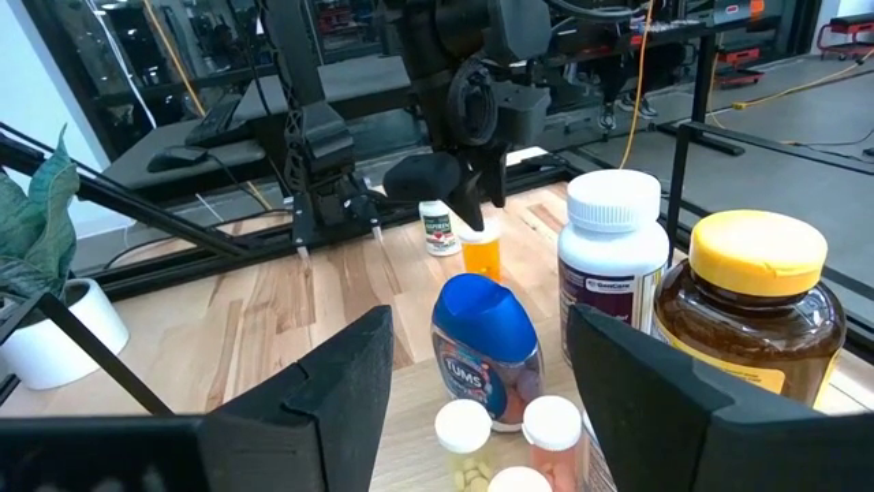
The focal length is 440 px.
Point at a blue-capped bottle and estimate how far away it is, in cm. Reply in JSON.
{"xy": [486, 347], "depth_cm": 23.1}
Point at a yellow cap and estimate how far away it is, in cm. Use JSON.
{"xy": [757, 250], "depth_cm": 16.7}
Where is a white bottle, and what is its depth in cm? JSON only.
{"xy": [615, 246], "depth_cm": 24.2}
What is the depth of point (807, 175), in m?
2.308
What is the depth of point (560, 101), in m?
3.452
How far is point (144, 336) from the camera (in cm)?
49.1
